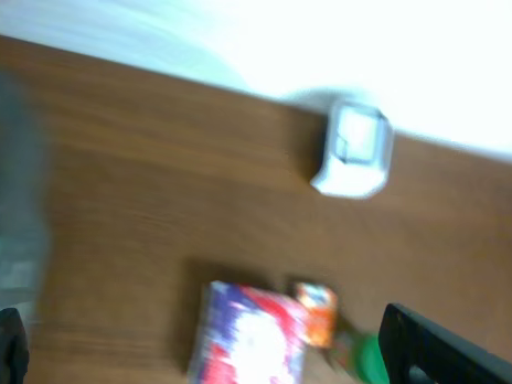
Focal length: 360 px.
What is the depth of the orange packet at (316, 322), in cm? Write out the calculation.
Real size ≈ 8.5 cm
Opposite edges: (316, 285), (316, 347)
Apparent size = 347 - 285 = 62 px
Distance = focal length · real size / apparent size = 360 · 8.5 / 62 = 49.4 cm
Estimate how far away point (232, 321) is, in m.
0.433
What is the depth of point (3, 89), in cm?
21.1
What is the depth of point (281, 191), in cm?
55.7
